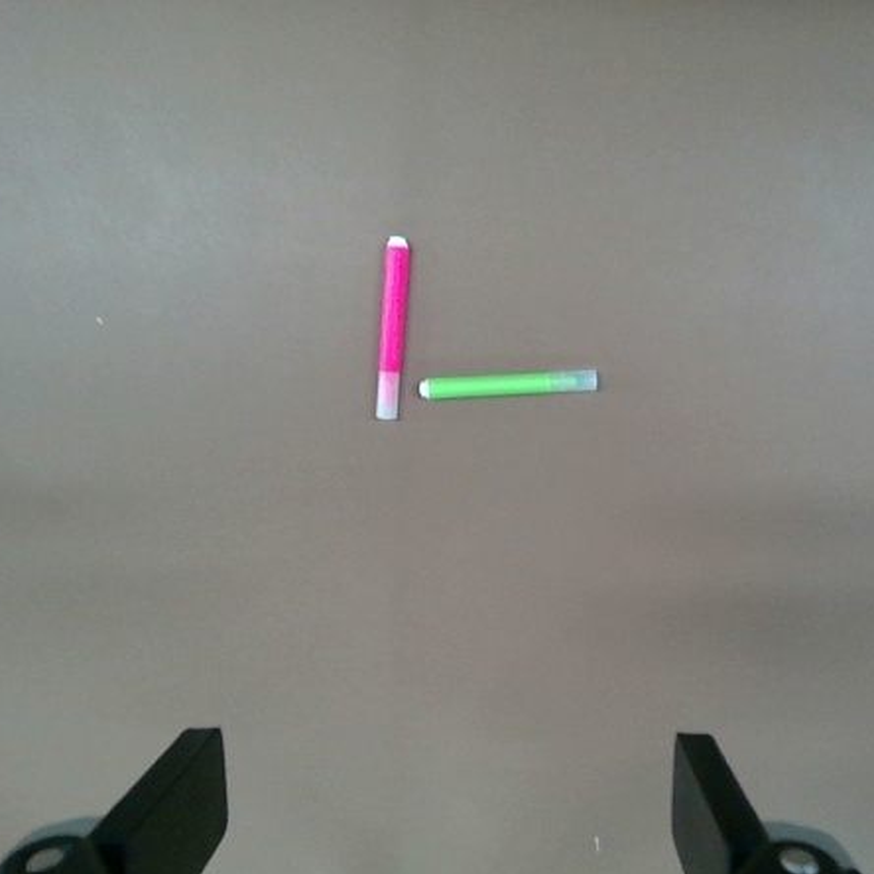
The lime green pen: how far in front of the fingers, along the direction the hand points? Tell me briefly.
42.4 centimetres from the fingertips.
How far is the lime green pen laterally from where the fingertips are? Answer in a sentence.
That's 4.9 centimetres to the right.
Per the end effector's camera, does it need to go up or down to point at the lime green pen? Tell me briefly.
Direction: up.
